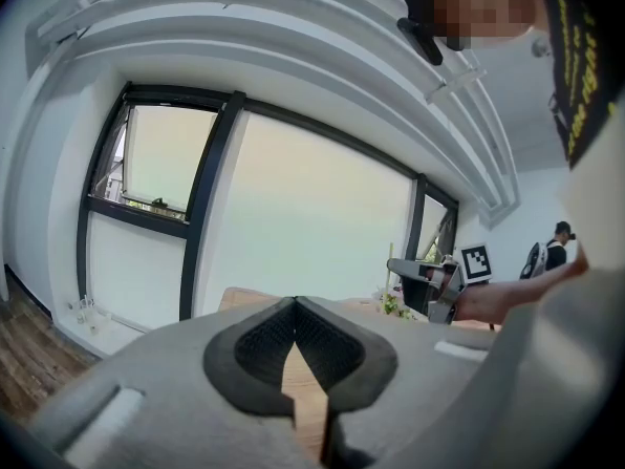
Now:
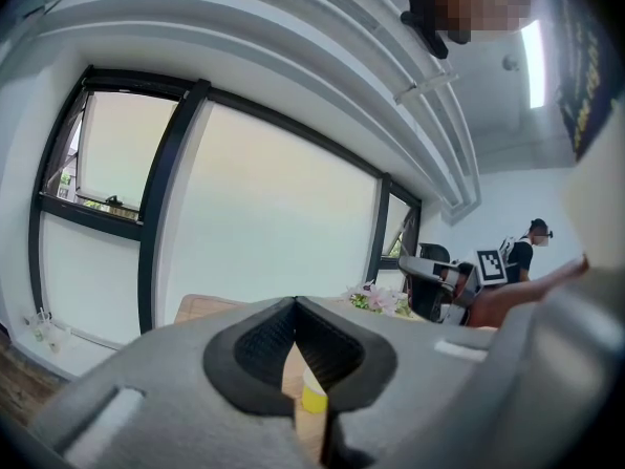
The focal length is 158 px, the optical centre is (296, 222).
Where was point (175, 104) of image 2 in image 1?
[214, 115]
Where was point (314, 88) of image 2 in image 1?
[345, 94]
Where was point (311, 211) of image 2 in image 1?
[346, 213]
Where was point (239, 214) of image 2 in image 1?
[277, 216]
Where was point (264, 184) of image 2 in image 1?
[300, 187]
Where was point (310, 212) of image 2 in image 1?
[345, 214]
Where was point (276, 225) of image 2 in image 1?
[311, 226]
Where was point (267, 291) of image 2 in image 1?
[301, 289]
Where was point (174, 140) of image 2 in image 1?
[217, 148]
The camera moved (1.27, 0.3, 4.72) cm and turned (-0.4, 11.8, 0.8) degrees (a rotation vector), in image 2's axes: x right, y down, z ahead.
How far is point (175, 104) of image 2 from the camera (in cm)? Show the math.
Match in image 1: (214, 115)
Lens distortion: too large to triangulate
Depth by eye ≈ 65.3 cm
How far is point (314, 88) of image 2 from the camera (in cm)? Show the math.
Match in image 1: (345, 94)
Lens distortion: too large to triangulate
Depth by eye ≈ 70.3 cm
